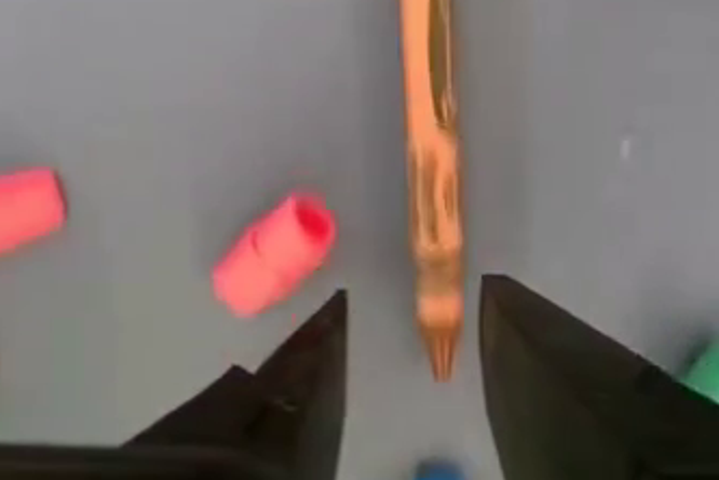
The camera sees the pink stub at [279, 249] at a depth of 11.4 centimeters.
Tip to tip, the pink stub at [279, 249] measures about 2.4 centimeters.
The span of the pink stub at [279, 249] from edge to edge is 1.3 centimeters.
